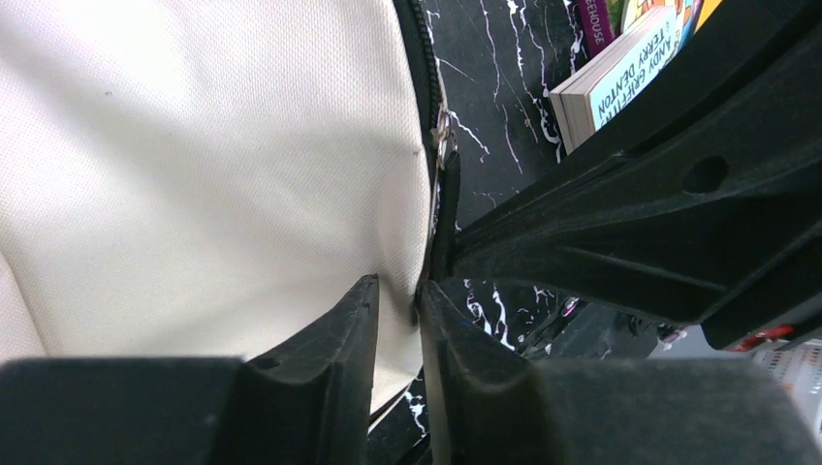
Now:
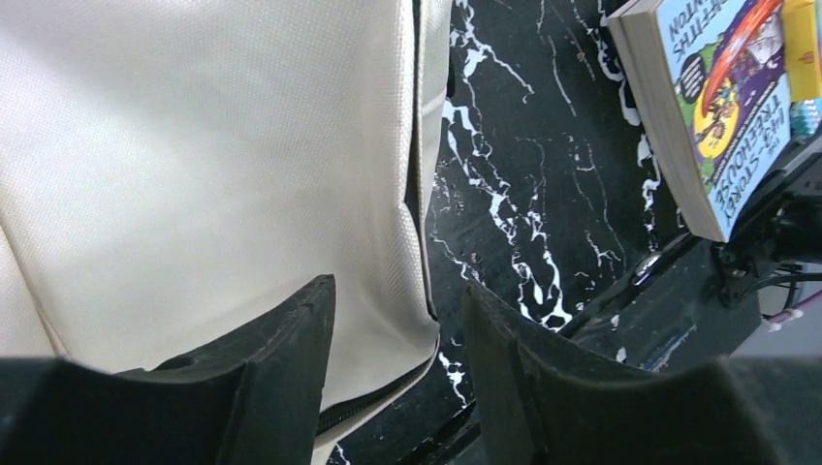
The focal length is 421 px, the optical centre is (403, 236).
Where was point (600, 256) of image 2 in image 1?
[538, 293]
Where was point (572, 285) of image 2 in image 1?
[515, 320]
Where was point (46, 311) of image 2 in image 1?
hidden
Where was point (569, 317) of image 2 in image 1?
[512, 348]
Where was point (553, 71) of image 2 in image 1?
[505, 134]
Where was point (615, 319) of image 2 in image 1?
[548, 347]
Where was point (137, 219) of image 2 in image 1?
[137, 281]
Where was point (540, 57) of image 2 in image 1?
[495, 122]
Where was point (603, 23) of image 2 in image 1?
[545, 95]
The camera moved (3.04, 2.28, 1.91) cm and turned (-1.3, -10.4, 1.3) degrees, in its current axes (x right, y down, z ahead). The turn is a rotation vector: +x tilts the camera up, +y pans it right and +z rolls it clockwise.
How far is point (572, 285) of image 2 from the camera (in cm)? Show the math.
Match in image 1: (515, 320)
Lens distortion: small
Without the rotation = (515, 320) rotated by (1.3, 10.4, -1.3) degrees = (603, 312)
Parallax in x = 603 - 572 = 31 px
Pixels from centre = 603 - 403 = 200 px
Depth = (focal length * move right - pixels from centre * move ahead) / parallax = (421 * 3.04 - 200 * 1.91) / 31 = (1279.84 - 382) / 31 = 897.84 / 31 = 29.0 cm
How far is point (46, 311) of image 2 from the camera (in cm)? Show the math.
Match in image 1: hidden, so can't triangulate
Estimated depth: about 15.6 cm
